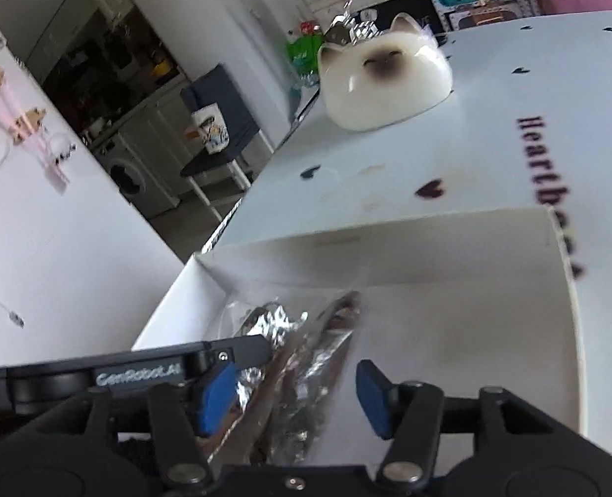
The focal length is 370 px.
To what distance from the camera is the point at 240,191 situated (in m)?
2.285

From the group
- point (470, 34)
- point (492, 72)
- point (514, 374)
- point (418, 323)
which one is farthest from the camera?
point (470, 34)

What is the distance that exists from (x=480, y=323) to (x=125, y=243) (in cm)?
126.2

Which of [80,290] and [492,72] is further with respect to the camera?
[80,290]

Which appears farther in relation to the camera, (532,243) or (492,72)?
(492,72)

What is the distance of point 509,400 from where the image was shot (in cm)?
7.5

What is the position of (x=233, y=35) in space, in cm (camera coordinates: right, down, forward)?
(-37.7, -114.4, 170.2)

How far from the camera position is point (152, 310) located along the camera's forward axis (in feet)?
4.179

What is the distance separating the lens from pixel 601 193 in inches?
8.03

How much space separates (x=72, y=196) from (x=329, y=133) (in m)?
0.968

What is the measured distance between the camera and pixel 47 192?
96.0 cm

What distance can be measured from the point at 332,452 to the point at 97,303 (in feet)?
3.817

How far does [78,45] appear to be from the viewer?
7.126ft

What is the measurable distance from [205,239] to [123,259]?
0.983m

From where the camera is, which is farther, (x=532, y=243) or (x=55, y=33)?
(x=55, y=33)

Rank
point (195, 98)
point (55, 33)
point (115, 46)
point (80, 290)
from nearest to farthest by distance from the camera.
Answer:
point (80, 290) < point (195, 98) < point (55, 33) < point (115, 46)

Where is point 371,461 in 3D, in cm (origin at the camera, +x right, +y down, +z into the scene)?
(3.3, 10.4, 15.8)

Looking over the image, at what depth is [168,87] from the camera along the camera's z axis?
2.044 meters

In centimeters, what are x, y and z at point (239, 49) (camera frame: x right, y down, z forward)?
(-34.5, -107.4, 174.2)

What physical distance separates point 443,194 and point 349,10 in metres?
1.659

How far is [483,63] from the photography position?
0.456 metres

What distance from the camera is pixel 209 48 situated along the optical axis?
1.777 m

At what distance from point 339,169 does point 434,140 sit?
0.110m
